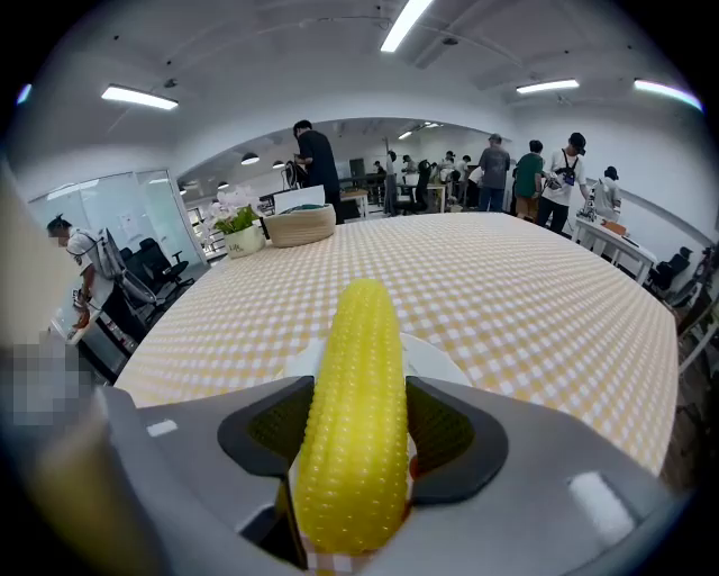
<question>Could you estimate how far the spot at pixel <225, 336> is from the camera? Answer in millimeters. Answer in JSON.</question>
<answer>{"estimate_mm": 188}</answer>
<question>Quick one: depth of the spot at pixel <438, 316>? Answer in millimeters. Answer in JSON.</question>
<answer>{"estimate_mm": 189}</answer>
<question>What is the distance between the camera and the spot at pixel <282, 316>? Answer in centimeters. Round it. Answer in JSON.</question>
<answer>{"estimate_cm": 21}</answer>
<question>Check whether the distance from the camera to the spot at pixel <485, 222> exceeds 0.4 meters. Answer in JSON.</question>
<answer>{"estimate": true}</answer>
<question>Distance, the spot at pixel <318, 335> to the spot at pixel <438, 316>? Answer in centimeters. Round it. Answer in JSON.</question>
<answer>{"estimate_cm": 14}</answer>
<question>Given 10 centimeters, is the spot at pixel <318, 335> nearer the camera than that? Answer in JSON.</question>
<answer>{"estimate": false}</answer>
